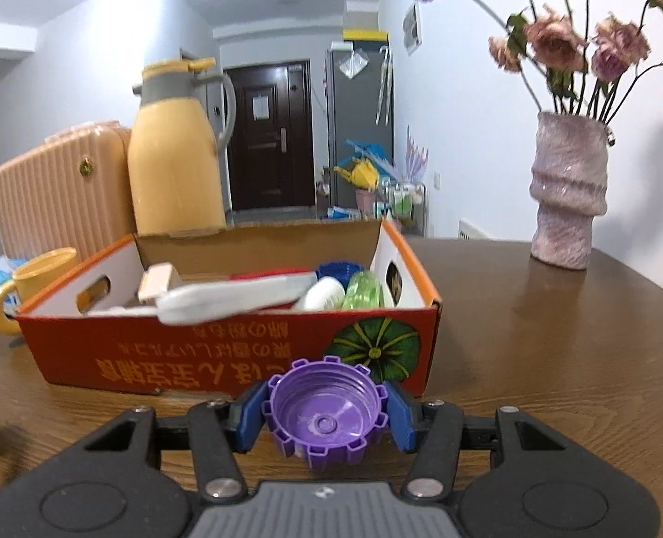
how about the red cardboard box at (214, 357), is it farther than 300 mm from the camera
no
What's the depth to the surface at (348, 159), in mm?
2745 mm
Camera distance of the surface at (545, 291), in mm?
372 mm
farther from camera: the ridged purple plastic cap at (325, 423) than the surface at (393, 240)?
no
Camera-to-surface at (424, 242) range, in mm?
555 mm
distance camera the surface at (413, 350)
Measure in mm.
197 mm
